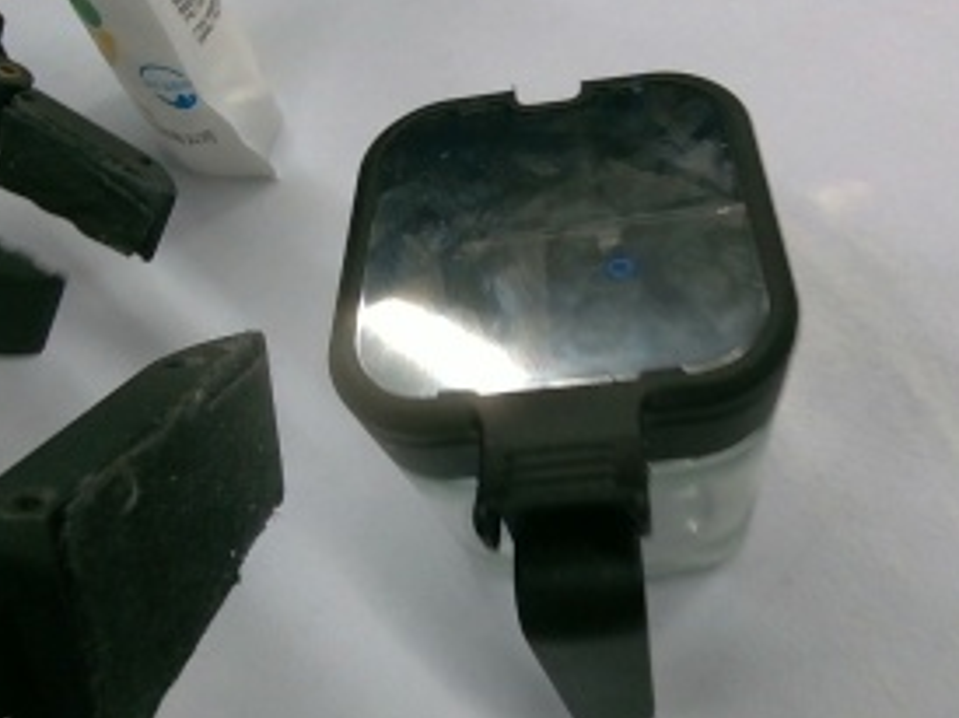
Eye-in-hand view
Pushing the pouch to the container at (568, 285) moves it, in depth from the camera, closer
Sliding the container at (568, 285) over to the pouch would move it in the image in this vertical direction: up.
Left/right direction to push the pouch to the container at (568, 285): right.
